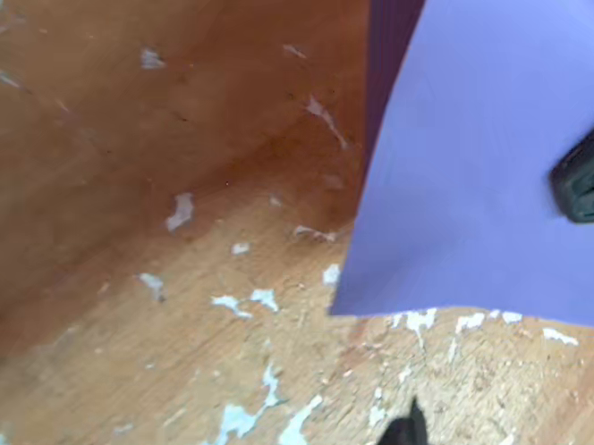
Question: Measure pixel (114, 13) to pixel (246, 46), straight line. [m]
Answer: 0.037 m.

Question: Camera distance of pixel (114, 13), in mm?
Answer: 203 mm.

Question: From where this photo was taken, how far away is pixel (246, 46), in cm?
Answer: 21.3 cm.

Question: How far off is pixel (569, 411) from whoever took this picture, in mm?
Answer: 238 mm.

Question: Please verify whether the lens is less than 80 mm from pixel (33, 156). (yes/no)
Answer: No.

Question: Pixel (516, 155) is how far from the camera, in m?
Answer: 0.143 m.

